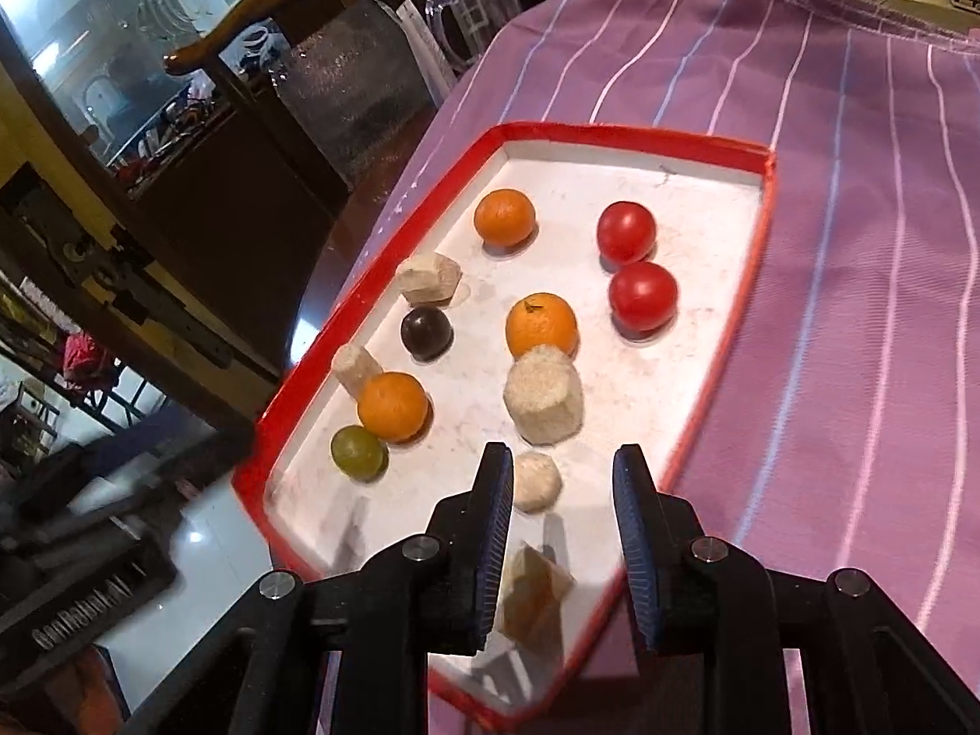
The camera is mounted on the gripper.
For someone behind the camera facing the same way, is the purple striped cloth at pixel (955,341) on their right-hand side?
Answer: yes
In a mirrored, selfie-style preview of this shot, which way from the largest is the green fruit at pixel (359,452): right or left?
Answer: right
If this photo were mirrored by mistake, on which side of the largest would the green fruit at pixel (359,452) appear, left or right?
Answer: right
